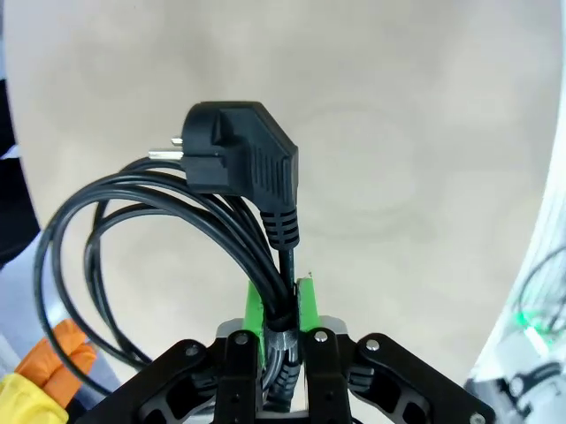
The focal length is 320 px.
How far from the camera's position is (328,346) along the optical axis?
9.9 centimetres

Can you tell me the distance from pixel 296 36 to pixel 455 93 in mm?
139

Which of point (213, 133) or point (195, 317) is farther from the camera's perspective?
point (195, 317)

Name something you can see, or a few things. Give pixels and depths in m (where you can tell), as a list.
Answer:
- coiled power cord (135, 209)
- plug (243, 162): 0.106 m

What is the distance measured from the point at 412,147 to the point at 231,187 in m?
0.20

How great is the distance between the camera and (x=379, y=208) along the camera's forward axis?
11.18 inches

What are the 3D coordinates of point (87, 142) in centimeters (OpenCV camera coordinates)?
(-19.8, -7.6, 27.8)

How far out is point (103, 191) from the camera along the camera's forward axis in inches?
4.75

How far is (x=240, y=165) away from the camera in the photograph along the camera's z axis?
4.18 inches

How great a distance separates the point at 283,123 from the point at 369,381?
8.30 inches

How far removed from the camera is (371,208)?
285 mm

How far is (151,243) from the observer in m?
0.33

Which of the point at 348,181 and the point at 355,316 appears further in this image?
the point at 355,316

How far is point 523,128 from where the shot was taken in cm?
23.2

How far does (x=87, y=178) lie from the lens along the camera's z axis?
29.7 cm

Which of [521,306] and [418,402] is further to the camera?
[521,306]

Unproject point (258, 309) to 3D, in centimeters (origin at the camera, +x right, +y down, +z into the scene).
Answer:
(-0.9, 3.6, 12.2)

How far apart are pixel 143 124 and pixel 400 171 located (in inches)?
9.24
